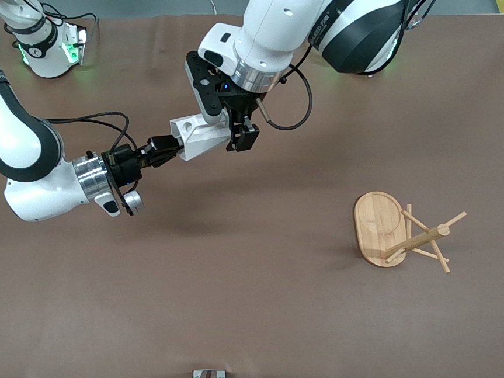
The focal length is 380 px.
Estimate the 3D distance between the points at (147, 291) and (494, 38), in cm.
145.8
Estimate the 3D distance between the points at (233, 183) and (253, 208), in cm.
9.9
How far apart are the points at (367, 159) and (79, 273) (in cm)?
92.3
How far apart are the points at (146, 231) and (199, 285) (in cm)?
22.0
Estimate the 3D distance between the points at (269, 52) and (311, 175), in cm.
71.1
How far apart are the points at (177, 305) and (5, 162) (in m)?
0.622
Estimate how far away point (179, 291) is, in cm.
104.7
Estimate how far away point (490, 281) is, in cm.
103.6
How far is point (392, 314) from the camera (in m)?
1.014
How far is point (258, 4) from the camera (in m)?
0.462
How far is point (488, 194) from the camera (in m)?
1.125
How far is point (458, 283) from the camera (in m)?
1.033
